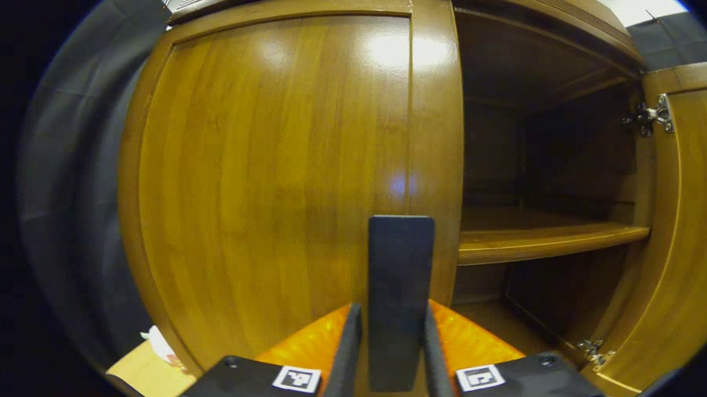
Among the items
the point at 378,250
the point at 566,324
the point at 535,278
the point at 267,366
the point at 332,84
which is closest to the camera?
the point at 267,366

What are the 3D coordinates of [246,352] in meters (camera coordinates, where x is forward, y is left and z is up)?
(0.163, 0.098, -0.149)

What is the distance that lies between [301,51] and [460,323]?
208 mm

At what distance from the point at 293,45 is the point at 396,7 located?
0.269 feet

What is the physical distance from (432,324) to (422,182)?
91 mm

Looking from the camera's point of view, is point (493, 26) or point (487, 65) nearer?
point (493, 26)

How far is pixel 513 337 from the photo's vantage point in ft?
1.142

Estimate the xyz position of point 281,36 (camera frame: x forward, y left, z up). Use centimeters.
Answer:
(13.9, 5.7, 13.1)

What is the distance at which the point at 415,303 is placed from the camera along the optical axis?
114 mm

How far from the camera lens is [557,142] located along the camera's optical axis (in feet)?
1.088

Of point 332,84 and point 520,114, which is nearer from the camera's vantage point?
point 332,84

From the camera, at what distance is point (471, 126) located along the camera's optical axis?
45.4 centimetres

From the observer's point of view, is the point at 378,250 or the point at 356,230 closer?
the point at 378,250

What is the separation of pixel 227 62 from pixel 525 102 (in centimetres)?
50.3

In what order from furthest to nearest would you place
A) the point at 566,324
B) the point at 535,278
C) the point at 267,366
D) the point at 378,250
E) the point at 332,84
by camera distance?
the point at 535,278
the point at 566,324
the point at 332,84
the point at 378,250
the point at 267,366

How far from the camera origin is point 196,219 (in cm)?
15.5

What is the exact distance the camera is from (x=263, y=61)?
0.465ft

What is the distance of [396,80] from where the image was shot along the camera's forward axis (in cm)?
13.9

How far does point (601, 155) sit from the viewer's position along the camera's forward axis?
0.218 m

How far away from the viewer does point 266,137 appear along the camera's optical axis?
0.148 meters

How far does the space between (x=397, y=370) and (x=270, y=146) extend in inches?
6.91

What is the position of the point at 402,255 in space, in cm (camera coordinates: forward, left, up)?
(11.4, -2.3, -3.1)

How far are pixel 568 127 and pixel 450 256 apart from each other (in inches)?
15.12
